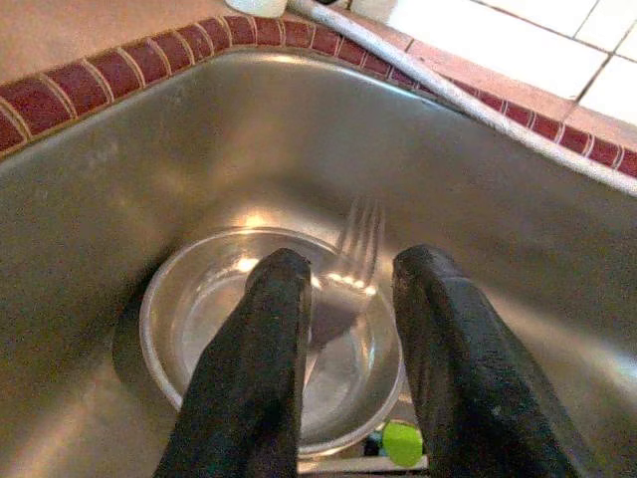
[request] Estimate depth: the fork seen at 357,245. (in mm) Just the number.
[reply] 307
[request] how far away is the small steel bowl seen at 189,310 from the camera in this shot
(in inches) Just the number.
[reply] 9.4
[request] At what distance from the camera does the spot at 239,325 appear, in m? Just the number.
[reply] 0.068
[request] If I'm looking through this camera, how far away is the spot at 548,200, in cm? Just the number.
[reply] 26.0
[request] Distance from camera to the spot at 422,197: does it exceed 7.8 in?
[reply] Yes
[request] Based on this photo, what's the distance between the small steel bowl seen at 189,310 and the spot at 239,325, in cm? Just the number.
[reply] 18.6
